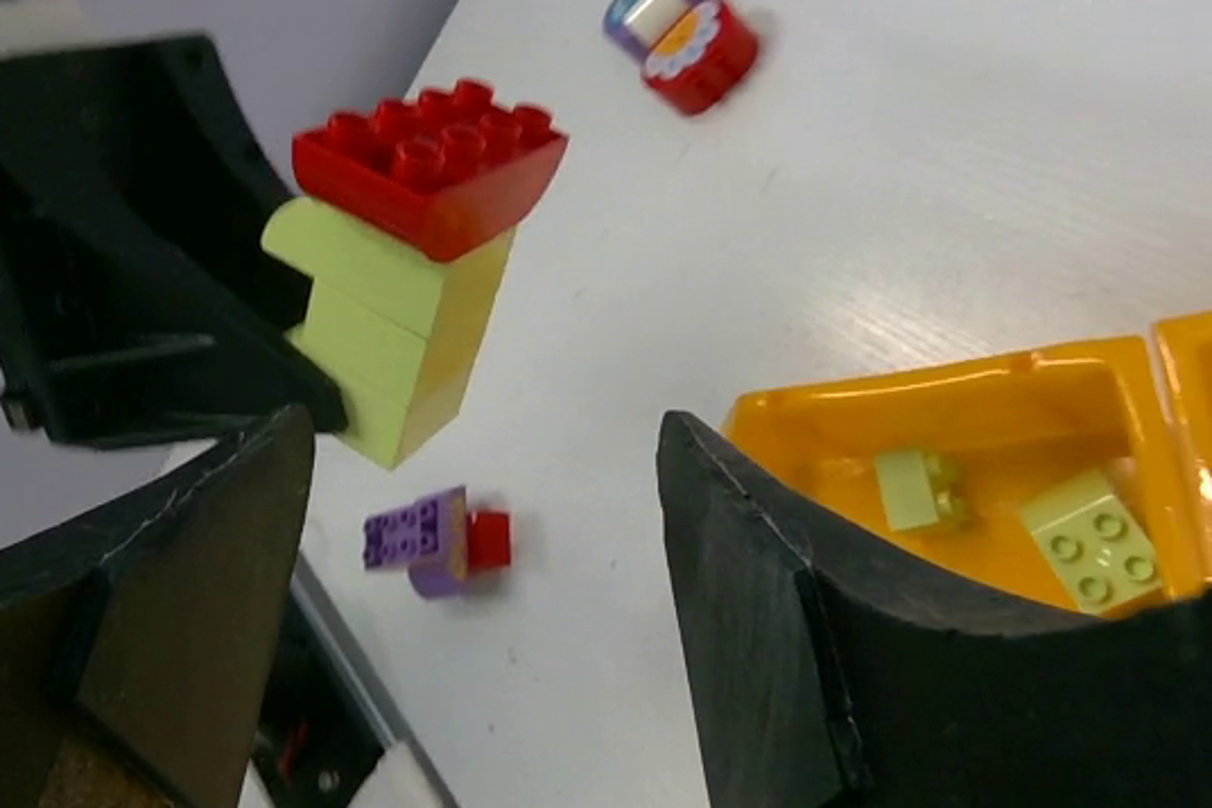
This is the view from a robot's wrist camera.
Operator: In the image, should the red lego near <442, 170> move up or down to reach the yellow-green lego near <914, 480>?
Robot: Down
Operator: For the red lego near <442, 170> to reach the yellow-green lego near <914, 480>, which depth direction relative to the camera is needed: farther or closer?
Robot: Farther
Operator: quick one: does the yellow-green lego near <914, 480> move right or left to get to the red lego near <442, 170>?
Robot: Left
